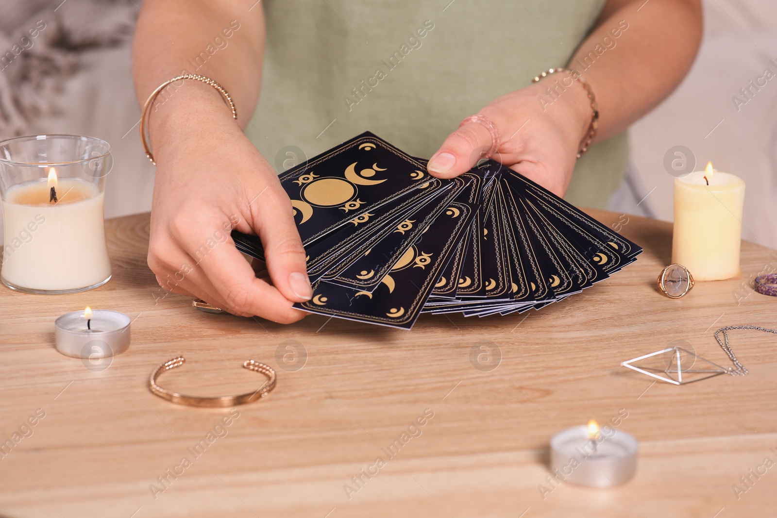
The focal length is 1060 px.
Compute the real length of the cream pillar candle at pixel (708, 224). A rough figure will do.
~0.07m

Would you say the cream pillar candle at pixel (708, 224) is wider than 0.079m?
nope

Give me the width of the gold beaded bracelet at pixel (165, 85), please. A rough figure will do.
~0.06m

Edge to edge, how wide is the tealight candle in metal cup at pixel (594, 456)? A rough figure will do.
~0.04m

